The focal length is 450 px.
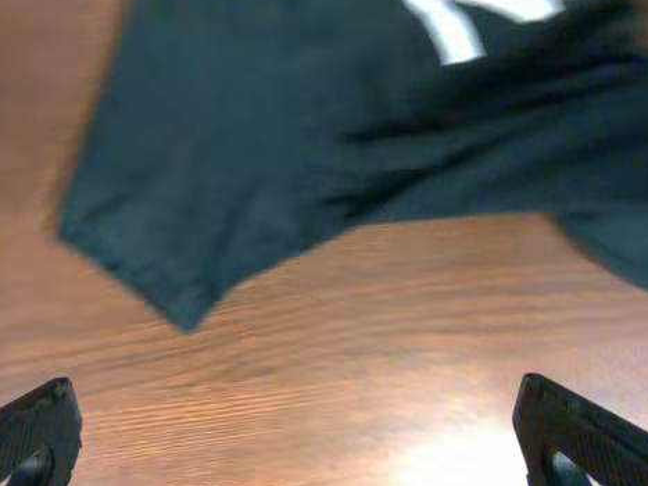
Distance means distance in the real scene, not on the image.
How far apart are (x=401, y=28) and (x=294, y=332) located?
0.636 ft

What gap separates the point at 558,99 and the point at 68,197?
11.74 inches

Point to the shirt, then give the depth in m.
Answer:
[176,288], 0.235 m

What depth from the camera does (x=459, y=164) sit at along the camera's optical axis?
27.6cm

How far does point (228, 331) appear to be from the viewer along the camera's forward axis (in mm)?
239

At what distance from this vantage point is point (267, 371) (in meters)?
0.24

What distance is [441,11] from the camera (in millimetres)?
278

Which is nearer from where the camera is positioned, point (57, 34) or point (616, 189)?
point (57, 34)

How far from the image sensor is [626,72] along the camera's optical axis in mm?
303

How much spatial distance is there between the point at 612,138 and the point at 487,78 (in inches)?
3.61

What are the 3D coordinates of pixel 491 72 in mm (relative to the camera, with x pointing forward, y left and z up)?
(285, -104, 106)

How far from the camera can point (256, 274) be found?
0.24 metres

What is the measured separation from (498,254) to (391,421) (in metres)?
0.12

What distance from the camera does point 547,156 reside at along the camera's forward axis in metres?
0.29

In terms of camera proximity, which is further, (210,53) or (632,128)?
(632,128)

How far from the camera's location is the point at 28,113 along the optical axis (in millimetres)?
228

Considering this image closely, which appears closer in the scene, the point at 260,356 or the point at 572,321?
the point at 260,356

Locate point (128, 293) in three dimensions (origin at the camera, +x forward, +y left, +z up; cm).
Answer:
(23.0, 10.2, -2.7)
